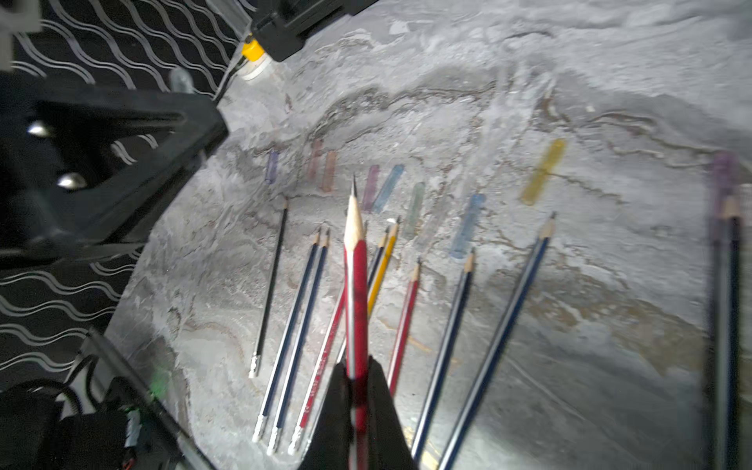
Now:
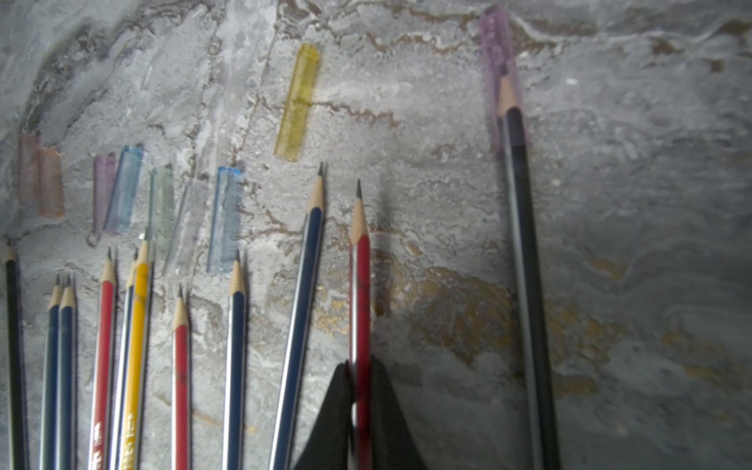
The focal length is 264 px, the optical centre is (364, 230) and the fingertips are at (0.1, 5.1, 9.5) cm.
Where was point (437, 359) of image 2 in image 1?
[632, 360]
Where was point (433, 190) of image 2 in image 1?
[647, 251]
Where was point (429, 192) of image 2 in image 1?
[643, 251]
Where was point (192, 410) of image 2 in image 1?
[408, 336]
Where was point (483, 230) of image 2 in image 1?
[689, 287]
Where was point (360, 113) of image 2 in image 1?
[592, 189]
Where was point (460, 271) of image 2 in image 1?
[662, 308]
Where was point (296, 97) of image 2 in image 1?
[539, 167]
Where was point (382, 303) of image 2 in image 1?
[587, 311]
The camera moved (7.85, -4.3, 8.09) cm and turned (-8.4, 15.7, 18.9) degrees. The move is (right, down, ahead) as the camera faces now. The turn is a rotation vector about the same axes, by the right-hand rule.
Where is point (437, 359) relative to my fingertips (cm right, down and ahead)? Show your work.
Same point in image 1: (632, 360)
Lens distortion: small
With the camera's turn undone = (632, 360) rotated by (8.4, -15.7, -18.9) degrees = (524, 234)
Disparity in y = 234 − 359 = -125 px
Pixels from centre = 234 − 230 = 4 px
Depth = (focal length × move down − pixels from centre × move ahead) / disparity = (264 × (-4.3) − 4 × 8.09) / (-125) = (-1135.2 − 32.36) / (-125) = -1167.56 / (-125) = 9.3 cm
Right of the camera ≈ 2.6 cm
Down from the camera ≈ 4.3 cm
From the fingertips = (right, down, depth) − fingertips = (2.6, 4.3, 9.3) − (0.1, 5.1, 9.5) = (2.5, -0.8, -0.2) cm
Between the fingers? maybe
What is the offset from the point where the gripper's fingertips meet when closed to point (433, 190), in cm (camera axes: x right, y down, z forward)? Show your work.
Same point in image 1: (647, 251)
Lens distortion: small
With the camera's turn undone = (647, 251) rotated by (8.4, -15.7, -18.9) degrees = (517, 147)
Disparity in x = 517 − 433 = 84 px
Pixels from centre = 517 − 364 = 153 px
Depth = (focal length × move right − pixels from centre × move ahead) / disparity = (264 × 7.85 − 153 × 8.09) / 84 = (2072.4 − 1237.77) / 84 = 834.63 / 84 = 9.9 cm
Right of the camera = (x − centre x) × depth / focal length = (433 − 364) × 9.9 / 264 = 2.6 cm
Down from the camera = (y − centre y) × depth / focal length = (190 − 230) × 9.9 / 264 = -1.5 cm
From the fingertips = (right, down, depth) − fingertips = (2.6, -1.5, 9.9) − (0.1, 5.1, 9.5) = (2.5, -6.6, 0.4) cm
Between the fingers? no
